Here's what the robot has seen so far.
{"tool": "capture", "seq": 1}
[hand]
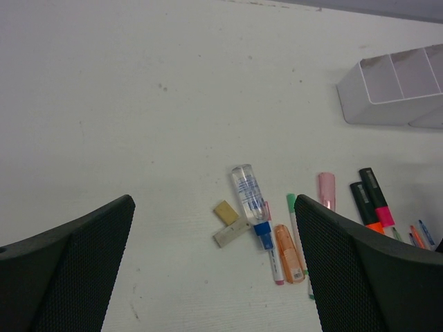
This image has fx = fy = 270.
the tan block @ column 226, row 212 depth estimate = 16 inches.
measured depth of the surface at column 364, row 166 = 19 inches.
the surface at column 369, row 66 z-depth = 19 inches.
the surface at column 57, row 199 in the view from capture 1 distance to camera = 14 inches.
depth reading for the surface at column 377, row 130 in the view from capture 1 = 21 inches.
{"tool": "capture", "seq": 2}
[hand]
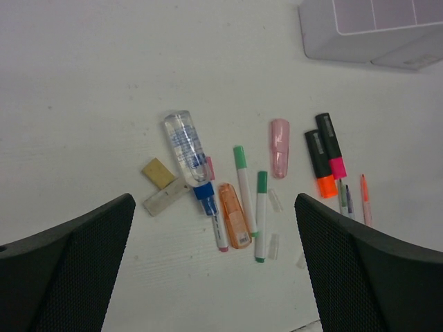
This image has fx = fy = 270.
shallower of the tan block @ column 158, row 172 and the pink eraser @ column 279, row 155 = The tan block.
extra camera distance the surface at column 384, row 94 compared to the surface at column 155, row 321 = 7 inches.
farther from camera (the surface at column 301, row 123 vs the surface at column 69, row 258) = The surface at column 301, row 123.
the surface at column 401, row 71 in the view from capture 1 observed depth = 19 inches.
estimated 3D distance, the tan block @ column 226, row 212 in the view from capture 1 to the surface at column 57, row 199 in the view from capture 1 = 9 inches.
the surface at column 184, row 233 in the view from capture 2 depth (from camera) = 13 inches.
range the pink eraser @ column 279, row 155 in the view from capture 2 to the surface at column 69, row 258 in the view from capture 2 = 13 inches.
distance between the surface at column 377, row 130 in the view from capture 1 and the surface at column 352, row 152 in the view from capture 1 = 3 inches.
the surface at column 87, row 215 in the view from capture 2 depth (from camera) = 4 inches.
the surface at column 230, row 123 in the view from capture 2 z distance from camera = 14 inches.
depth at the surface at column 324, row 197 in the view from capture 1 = 17 inches.
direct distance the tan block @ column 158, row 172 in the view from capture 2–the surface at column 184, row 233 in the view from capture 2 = 3 inches.
